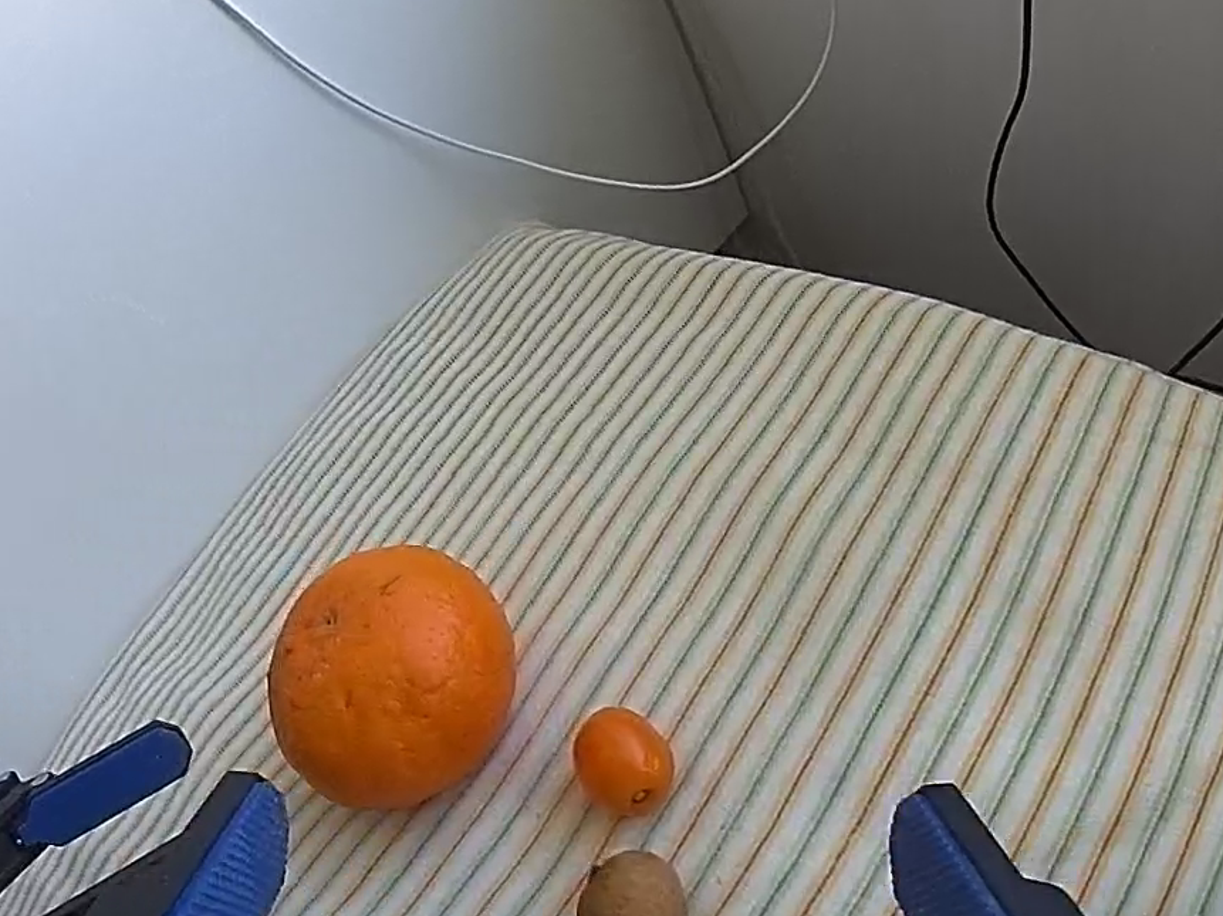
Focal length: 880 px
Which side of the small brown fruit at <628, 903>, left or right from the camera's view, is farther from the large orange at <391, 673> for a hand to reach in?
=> right
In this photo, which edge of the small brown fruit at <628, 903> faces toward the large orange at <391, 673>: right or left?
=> left
